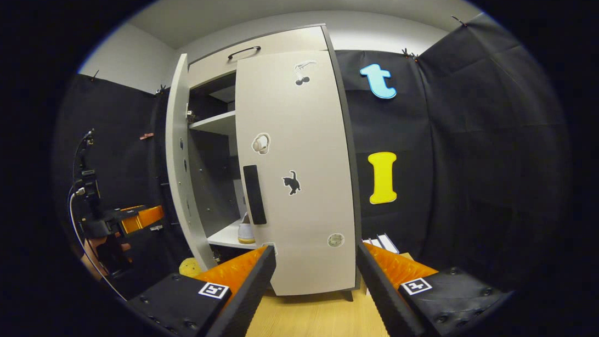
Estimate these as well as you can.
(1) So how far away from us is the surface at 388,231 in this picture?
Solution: roughly 91.5 centimeters
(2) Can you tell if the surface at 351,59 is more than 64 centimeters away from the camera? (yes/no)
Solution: yes
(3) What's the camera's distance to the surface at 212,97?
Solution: roughly 62.4 centimeters
